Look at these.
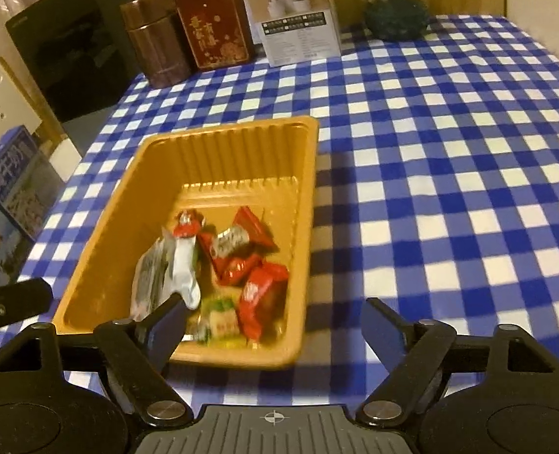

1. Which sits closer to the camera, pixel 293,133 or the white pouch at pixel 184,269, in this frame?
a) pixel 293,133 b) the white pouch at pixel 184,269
b) the white pouch at pixel 184,269
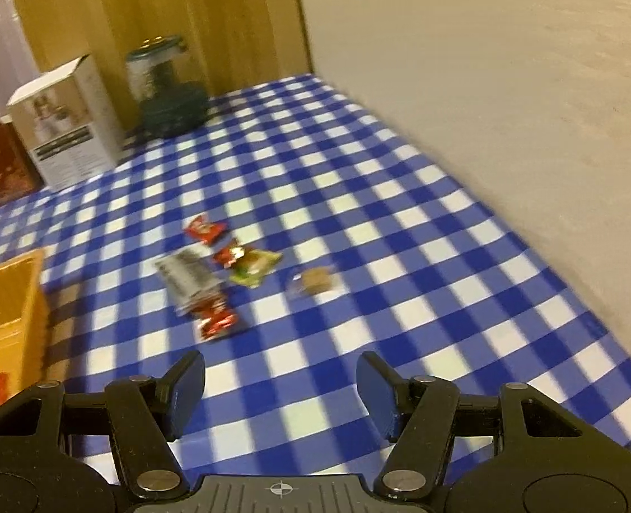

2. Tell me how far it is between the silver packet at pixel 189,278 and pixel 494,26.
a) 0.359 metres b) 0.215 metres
a) 0.359 metres
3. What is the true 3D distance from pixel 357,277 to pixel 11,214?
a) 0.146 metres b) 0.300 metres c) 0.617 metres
c) 0.617 metres
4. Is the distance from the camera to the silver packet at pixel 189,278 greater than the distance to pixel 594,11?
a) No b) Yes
b) Yes
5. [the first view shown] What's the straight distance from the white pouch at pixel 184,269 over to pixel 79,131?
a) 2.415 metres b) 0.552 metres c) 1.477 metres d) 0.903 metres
d) 0.903 metres
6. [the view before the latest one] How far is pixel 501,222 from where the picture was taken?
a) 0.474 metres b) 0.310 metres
b) 0.310 metres
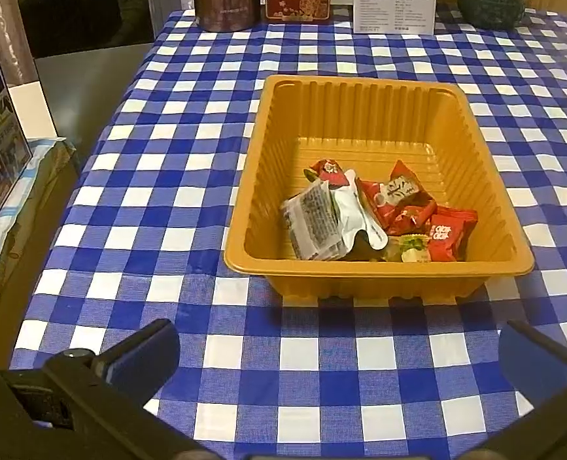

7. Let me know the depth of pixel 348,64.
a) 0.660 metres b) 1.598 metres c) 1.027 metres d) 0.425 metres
a) 0.660 metres
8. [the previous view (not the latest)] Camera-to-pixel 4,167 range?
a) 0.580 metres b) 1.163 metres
a) 0.580 metres
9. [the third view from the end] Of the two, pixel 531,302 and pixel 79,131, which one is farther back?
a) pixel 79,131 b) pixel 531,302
a) pixel 79,131
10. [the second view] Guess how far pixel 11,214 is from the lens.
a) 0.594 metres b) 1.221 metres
a) 0.594 metres
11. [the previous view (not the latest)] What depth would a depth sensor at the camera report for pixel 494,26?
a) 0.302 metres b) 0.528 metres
a) 0.302 metres
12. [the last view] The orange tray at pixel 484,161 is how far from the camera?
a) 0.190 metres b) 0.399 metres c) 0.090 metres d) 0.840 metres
b) 0.399 metres
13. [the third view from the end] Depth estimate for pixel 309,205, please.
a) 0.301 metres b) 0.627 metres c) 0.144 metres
a) 0.301 metres
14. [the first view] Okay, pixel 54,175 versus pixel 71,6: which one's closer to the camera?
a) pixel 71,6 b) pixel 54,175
a) pixel 71,6
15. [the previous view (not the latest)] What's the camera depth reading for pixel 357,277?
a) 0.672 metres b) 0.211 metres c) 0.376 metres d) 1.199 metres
c) 0.376 metres
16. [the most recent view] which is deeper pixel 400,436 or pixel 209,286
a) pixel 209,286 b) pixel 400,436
a) pixel 209,286
